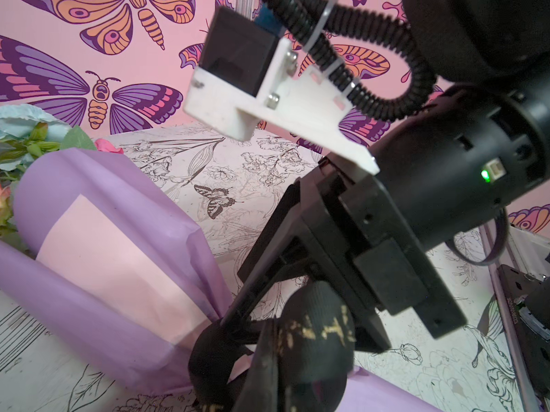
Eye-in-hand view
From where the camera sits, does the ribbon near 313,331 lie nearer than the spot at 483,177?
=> yes
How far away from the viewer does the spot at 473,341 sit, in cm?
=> around 26.0 cm
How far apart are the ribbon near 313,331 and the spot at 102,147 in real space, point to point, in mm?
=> around 369 mm
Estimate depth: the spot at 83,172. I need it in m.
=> around 0.198 m
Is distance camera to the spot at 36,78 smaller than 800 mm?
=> yes
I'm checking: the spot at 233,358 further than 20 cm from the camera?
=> no
